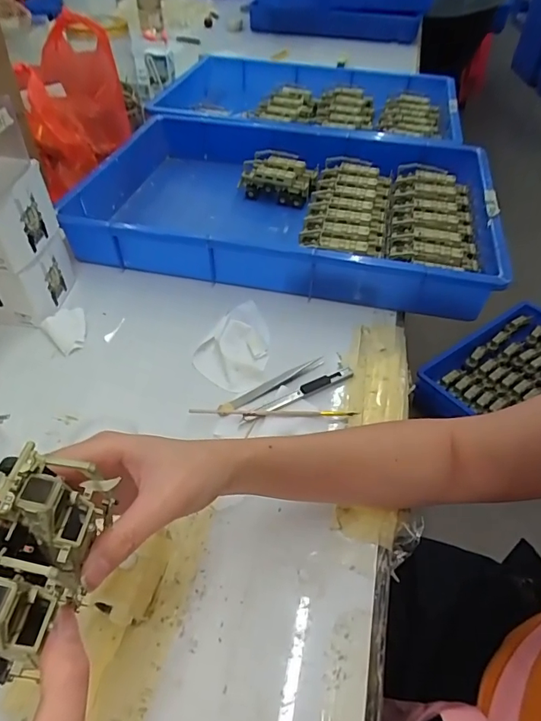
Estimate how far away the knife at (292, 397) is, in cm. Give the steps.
Edges: (241, 418), (355, 412)
True size parallel to the image plane: about 11.5 cm
Size in pixels = sqrt((355 - 241)^2 + (418 - 412)^2) = 114 px
Focal length: about 470 px
Depth = focal length * true size / size in pixels = 470 * 11.5 / 114 = 47.4 cm
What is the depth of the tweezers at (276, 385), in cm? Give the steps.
Edges: (219, 412), (321, 359)
True size parallel to the image plane: about 11.8 cm
Size in pixels = sqrt((321 - 219)^2 + (412 - 359)^2) = 115 px
Depth = focal length * true size / size in pixels = 470 * 11.8 / 115 = 48.2 cm
